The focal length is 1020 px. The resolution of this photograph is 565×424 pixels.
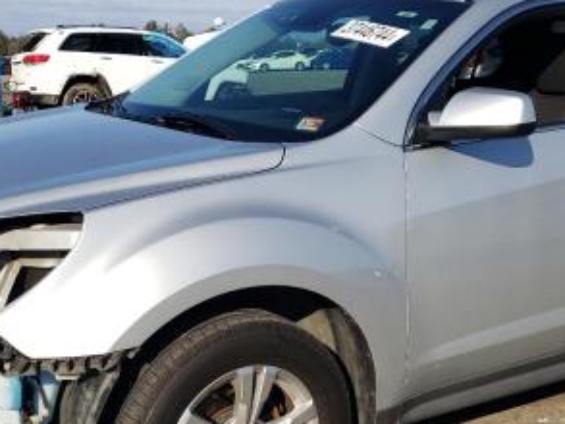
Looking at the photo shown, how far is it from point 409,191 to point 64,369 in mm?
1262

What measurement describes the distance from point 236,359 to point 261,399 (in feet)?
0.64

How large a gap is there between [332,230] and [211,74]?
1.32 metres

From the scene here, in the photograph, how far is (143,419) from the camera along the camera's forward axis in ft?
9.60

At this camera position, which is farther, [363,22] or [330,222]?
[363,22]

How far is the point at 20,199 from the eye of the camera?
2986 millimetres

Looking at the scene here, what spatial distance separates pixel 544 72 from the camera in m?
4.28

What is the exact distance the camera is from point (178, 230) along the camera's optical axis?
2983mm

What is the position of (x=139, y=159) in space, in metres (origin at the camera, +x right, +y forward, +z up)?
(-0.45, 3.27, 0.17)

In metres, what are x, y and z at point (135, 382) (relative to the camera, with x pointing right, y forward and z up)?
(-0.42, 2.97, -0.50)

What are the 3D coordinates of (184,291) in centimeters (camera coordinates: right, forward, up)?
(-28, 293, -23)

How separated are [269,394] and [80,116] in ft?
4.97

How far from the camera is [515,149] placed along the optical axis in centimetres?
365

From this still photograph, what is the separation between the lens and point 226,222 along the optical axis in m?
3.05

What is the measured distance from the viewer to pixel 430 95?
11.6ft

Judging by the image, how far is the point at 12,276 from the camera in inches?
117

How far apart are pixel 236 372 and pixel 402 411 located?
2.52ft

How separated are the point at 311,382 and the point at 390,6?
1.60 metres

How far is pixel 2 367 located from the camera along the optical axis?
2.92 metres

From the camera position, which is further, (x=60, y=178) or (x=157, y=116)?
(x=157, y=116)

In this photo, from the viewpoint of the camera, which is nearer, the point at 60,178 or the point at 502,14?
the point at 60,178
